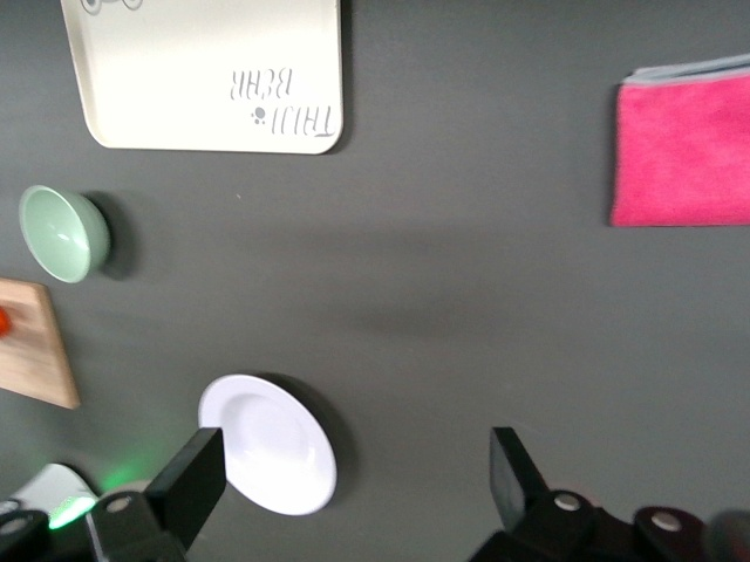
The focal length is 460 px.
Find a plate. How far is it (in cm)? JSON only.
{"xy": [277, 447], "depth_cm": 64.3}
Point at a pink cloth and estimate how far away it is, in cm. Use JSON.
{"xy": [683, 125], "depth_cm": 33.8}
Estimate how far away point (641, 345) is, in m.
0.413
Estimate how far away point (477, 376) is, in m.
0.491
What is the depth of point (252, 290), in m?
0.584
